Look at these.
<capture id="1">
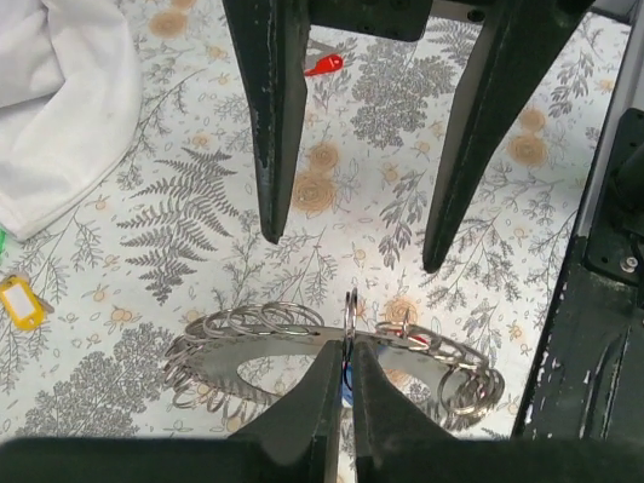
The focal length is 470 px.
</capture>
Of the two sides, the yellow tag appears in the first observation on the left.
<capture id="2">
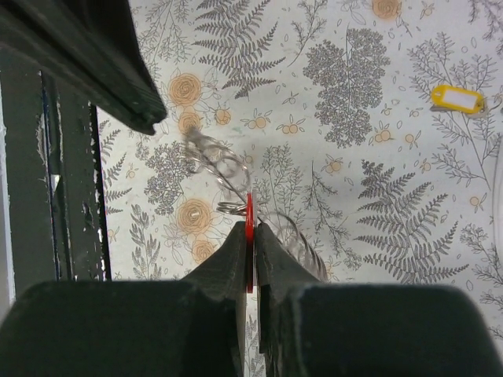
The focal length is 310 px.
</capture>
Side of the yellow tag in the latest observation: right.
